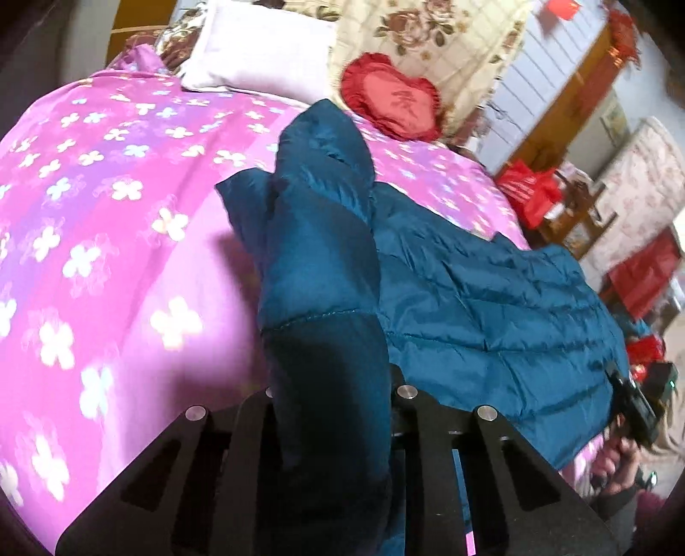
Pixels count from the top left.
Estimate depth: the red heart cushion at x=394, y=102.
about 0.793 m

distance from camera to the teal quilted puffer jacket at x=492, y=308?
about 0.197 m

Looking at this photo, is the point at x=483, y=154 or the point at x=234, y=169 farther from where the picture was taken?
the point at x=483, y=154

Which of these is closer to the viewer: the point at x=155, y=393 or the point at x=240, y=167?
the point at x=155, y=393

